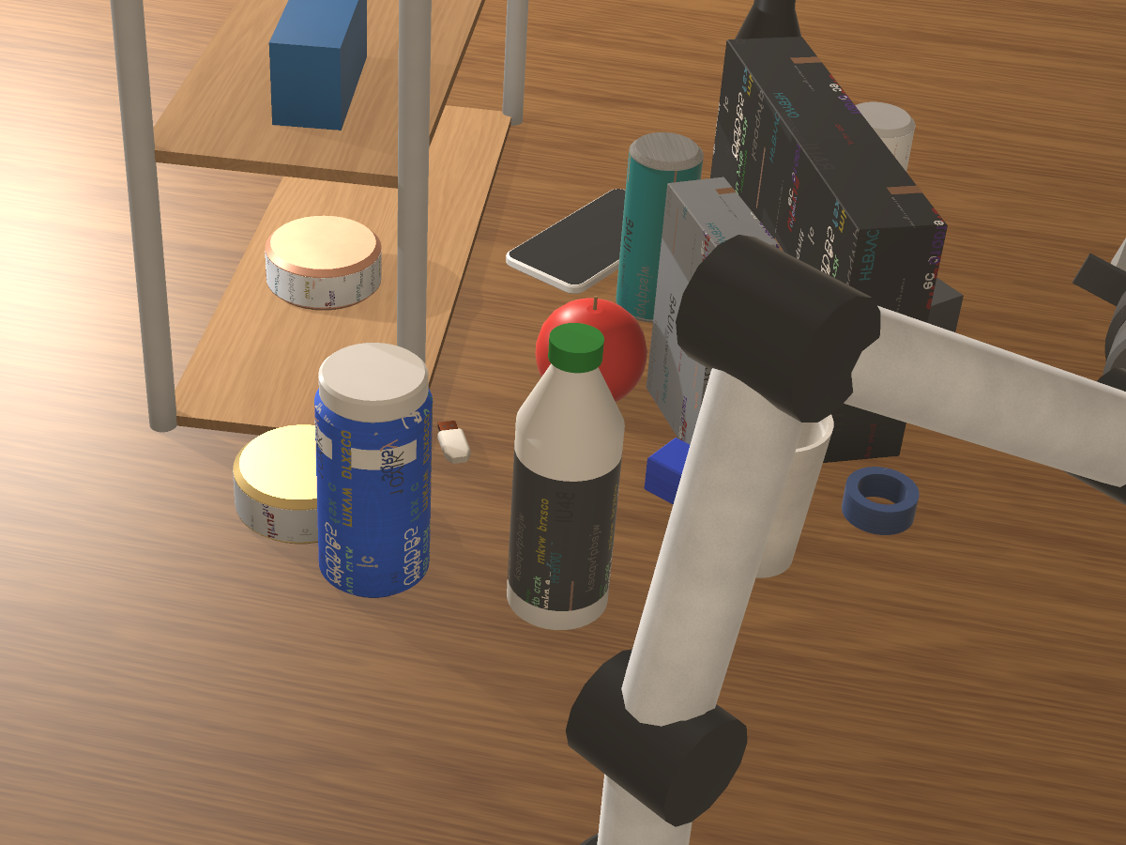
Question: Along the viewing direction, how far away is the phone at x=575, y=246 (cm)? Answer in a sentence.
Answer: The phone at x=575, y=246 sits 142 centimeters from the camera.

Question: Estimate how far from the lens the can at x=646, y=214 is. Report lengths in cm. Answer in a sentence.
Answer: The can at x=646, y=214 appears at a camera distance of 129 centimeters.

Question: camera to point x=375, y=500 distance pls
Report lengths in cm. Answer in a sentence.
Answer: The estimated depth of point x=375, y=500 from the camera is 103 centimeters.

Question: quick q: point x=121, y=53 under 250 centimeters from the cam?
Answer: yes

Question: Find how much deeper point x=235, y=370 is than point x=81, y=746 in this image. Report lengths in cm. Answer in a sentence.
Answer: The depth offset of point x=235, y=370 relative to point x=81, y=746 is 28 centimeters.

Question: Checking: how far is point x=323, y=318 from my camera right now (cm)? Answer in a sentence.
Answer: In this image, the depth of point x=323, y=318 is roughly 131 centimeters.

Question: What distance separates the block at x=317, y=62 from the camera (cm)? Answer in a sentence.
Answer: The depth of the block at x=317, y=62 is 110 centimeters.

